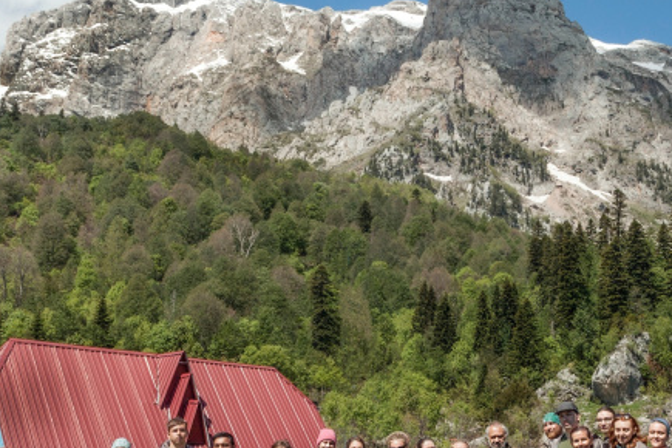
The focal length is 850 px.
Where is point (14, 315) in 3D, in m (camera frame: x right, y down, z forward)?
(-29.51, 8.90, 82.22)

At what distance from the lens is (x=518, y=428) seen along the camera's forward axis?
224 feet

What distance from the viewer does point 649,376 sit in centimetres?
7099

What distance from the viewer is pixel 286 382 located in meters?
50.0

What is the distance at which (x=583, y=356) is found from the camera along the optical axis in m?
76.8

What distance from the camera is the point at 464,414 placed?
7436cm

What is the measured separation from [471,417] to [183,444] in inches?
2577

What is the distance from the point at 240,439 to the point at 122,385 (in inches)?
253

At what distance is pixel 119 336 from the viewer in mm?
81624

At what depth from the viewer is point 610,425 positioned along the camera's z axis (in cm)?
1075

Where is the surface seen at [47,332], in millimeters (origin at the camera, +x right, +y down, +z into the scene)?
(-26296, 10356, 80960)

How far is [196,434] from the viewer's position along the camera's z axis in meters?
42.8

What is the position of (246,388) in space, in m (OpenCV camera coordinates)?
(-4.93, 9.30, 47.53)

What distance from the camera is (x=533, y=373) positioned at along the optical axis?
2998 inches
